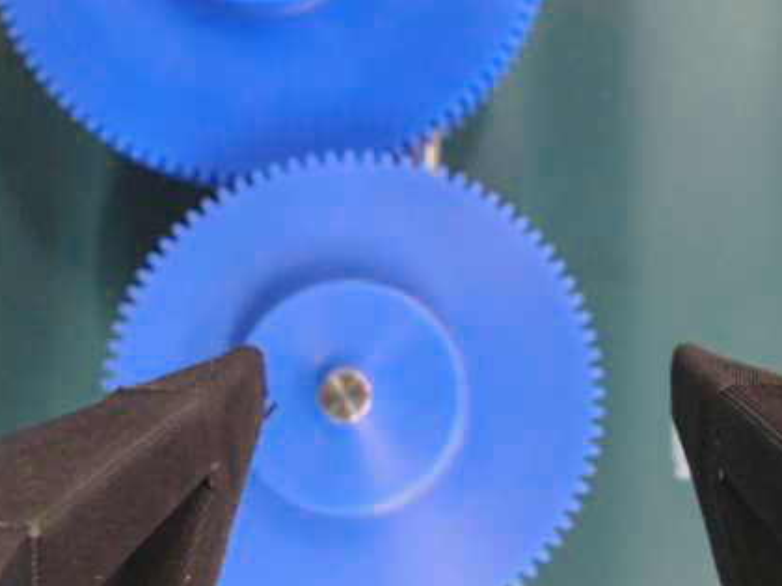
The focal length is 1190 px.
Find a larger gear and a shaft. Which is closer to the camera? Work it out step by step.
Larger gear: at (97, 47), depth ~ 31.0 cm
Shaft: at (347, 395), depth ~ 27.3 cm
Compare the depths: 27.3 < 31.0
Closer: shaft
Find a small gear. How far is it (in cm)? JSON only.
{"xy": [421, 538], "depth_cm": 28.3}
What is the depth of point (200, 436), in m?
0.135
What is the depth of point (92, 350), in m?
0.352
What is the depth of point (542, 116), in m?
0.360
